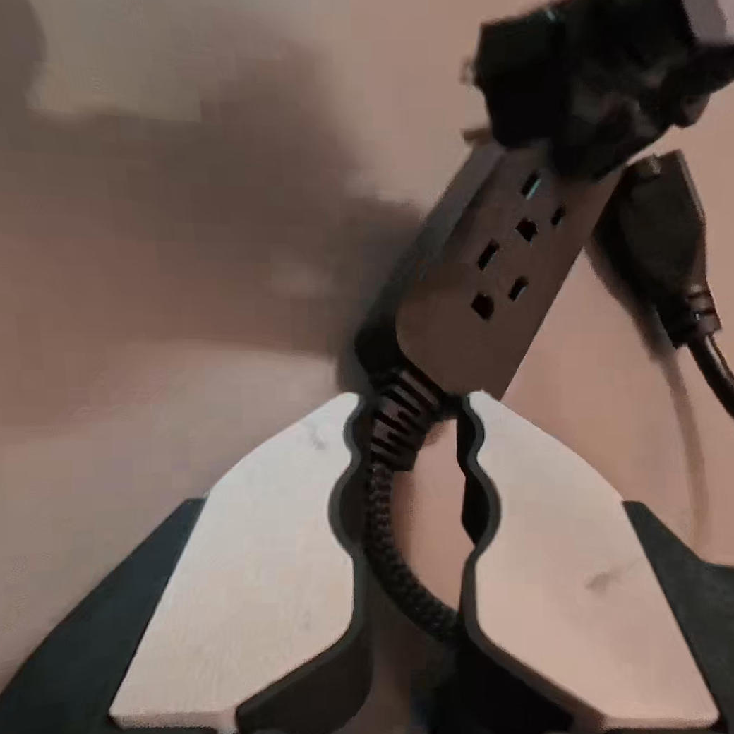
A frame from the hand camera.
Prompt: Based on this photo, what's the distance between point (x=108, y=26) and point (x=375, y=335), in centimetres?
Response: 11.0 cm

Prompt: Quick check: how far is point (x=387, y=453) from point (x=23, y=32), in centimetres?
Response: 14.0 cm

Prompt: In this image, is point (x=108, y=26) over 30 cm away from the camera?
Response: No

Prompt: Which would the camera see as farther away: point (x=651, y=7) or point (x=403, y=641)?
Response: Point (x=403, y=641)

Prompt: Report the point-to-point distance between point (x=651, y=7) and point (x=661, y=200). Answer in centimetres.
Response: 11.1 cm

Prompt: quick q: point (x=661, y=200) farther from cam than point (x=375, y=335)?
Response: Yes

